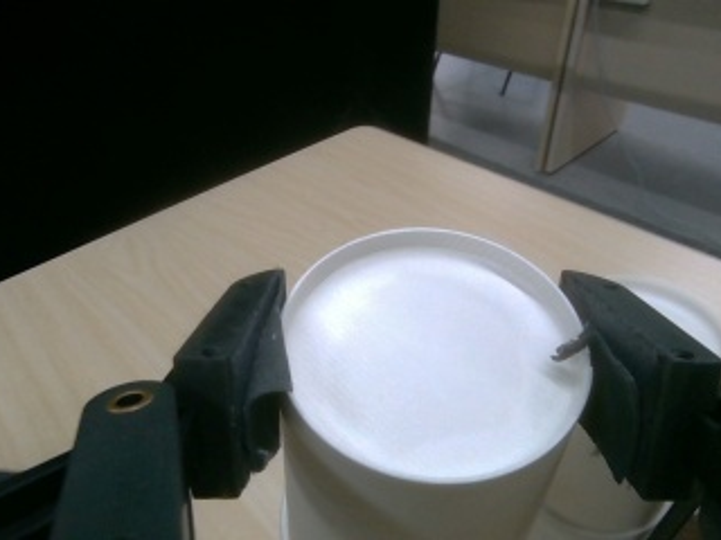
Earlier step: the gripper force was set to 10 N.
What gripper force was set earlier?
10 N
Which of the white cup at <429, 372> or the surface at <571, 138> is the shorter distance from the camera? Use a full sentence.
Between the white cup at <429, 372> and the surface at <571, 138>, the one more in the foreground is the white cup at <429, 372>.
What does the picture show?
A black two-fingered gripper is around a white cup above a light wooden table, with another white item behind it on the right.
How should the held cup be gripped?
Grip it gently from both sides so its wall isn't crushed.
Has the surface at <5, 244> got more than 100 cm of space between it and the camera?
No.
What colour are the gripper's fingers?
The gripper's fingers are black.
